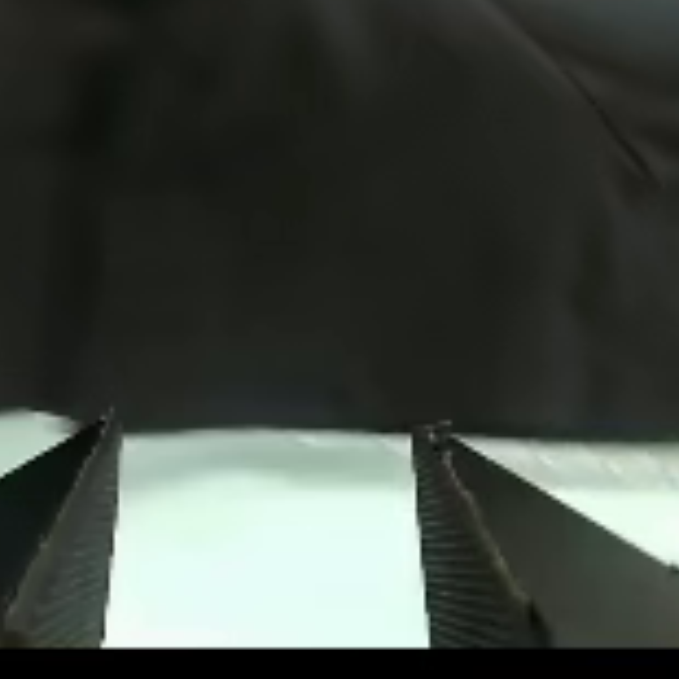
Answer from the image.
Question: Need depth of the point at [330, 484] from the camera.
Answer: approximately 0.317 metres

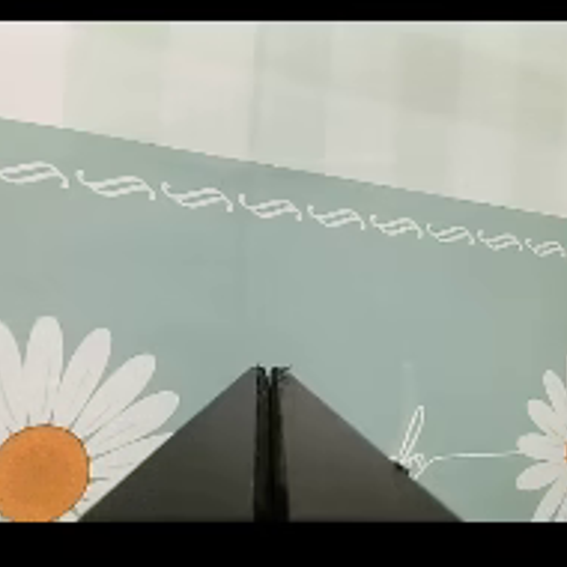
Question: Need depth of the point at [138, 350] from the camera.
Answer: approximately 0.286 metres

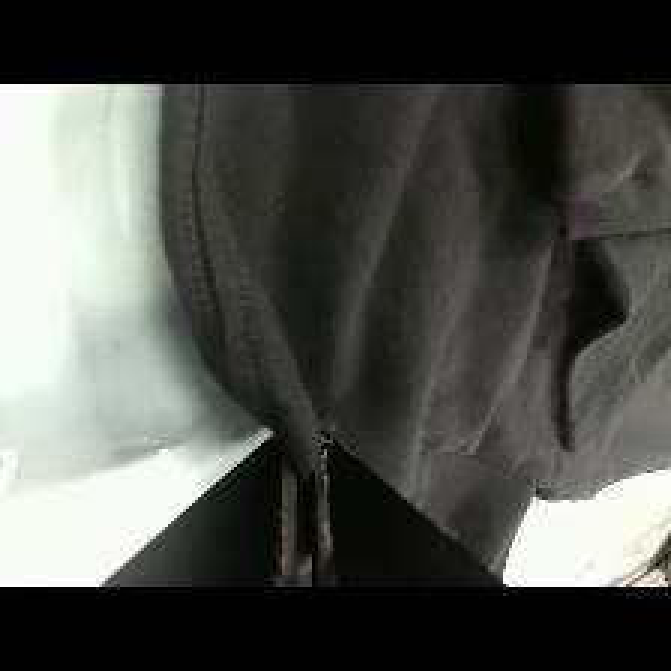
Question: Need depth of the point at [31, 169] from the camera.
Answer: approximately 0.108 metres

